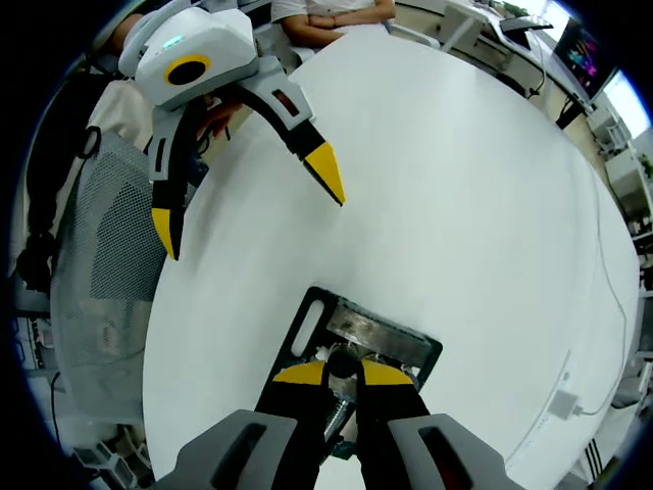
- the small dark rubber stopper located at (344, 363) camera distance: 0.118 meters
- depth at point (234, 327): 0.192 meters
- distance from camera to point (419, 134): 0.212 meters
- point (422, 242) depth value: 0.194 meters
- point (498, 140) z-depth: 0.208 meters
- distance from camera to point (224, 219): 0.209 meters
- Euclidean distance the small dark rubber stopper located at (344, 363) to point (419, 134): 0.248 meters
